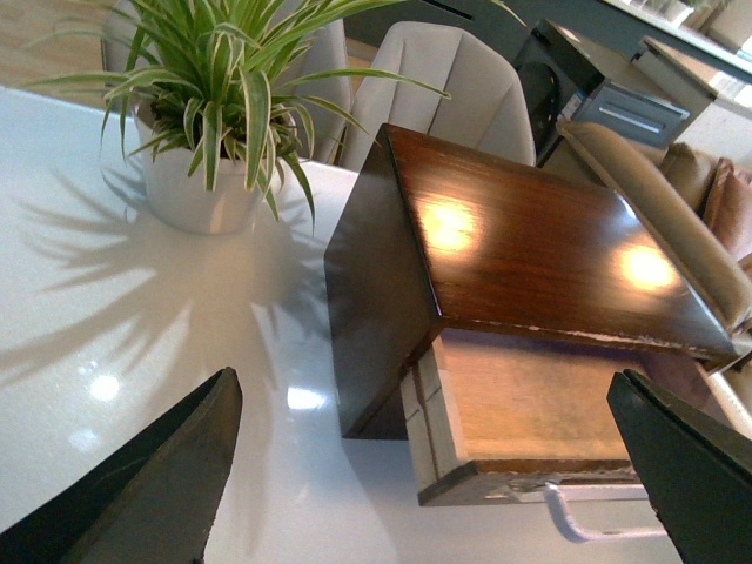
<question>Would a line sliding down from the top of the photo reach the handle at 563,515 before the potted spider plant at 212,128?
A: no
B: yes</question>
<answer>A</answer>
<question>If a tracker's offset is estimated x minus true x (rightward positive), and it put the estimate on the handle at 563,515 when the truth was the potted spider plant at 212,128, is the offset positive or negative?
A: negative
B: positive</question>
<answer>B</answer>
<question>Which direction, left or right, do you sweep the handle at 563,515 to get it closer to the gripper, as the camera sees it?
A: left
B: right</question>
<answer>A</answer>
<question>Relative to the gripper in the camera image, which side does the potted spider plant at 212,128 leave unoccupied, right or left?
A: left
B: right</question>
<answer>B</answer>
